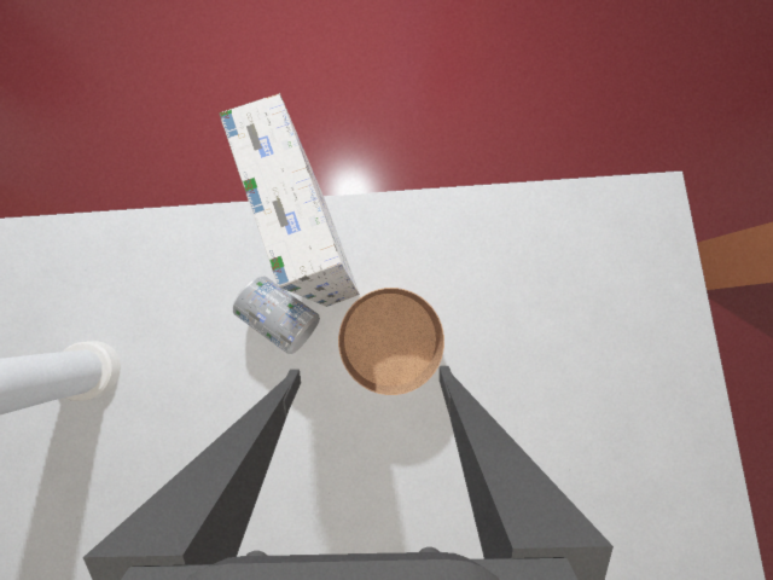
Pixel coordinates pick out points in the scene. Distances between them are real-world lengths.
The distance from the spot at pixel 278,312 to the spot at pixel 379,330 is 162 mm.
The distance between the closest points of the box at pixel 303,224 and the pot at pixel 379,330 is 12 mm.
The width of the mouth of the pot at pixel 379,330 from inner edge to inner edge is 150 mm.
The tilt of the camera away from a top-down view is 7°.
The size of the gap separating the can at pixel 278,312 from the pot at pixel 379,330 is 38 mm.
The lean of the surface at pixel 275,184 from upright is 90°.
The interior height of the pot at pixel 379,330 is 63 mm.
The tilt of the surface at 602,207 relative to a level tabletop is 0°.
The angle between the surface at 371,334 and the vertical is 90°.
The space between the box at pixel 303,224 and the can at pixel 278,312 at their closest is 15 mm.
